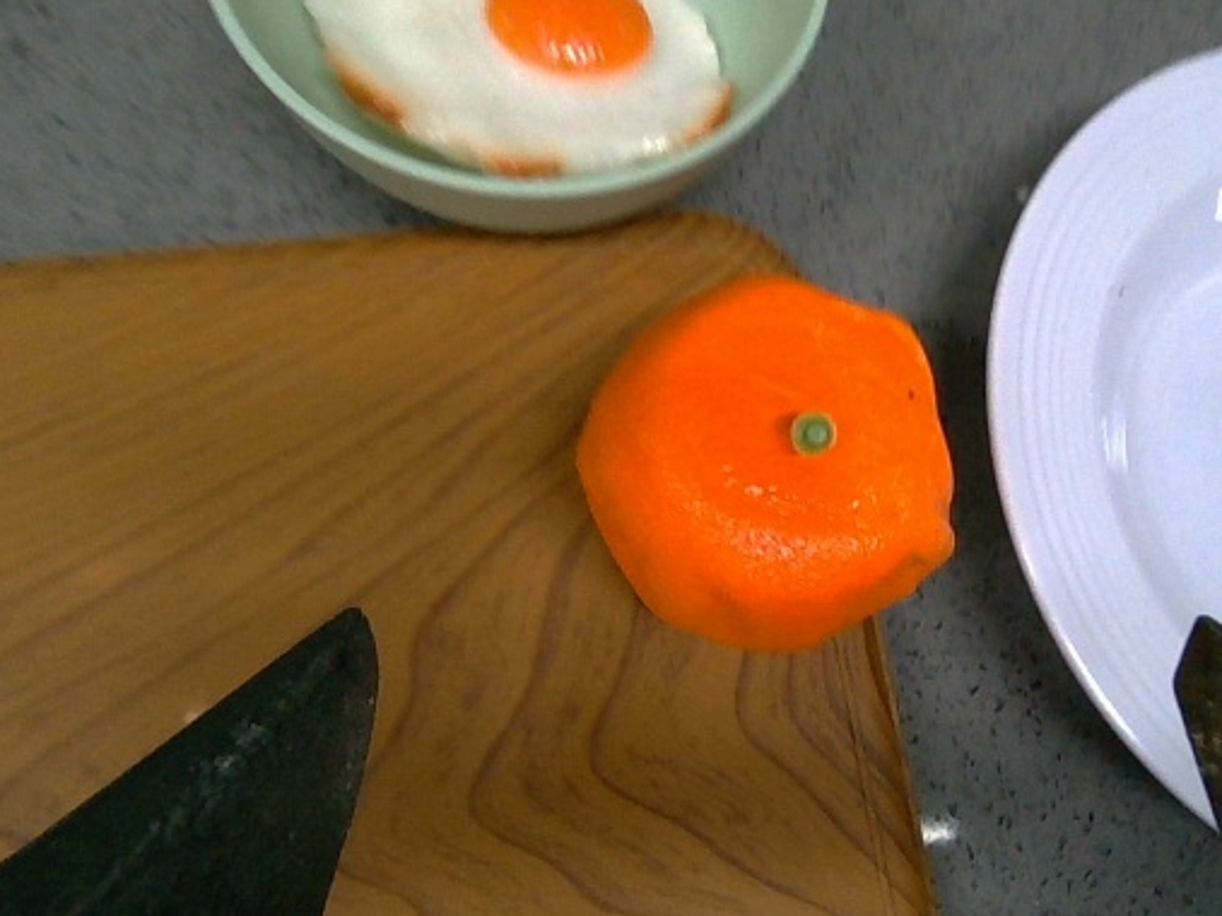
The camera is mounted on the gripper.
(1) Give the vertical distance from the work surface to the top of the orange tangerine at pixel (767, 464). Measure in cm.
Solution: It reaches 6.9 cm.
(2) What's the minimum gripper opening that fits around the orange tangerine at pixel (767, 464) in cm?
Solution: 6.8 cm, roughly.
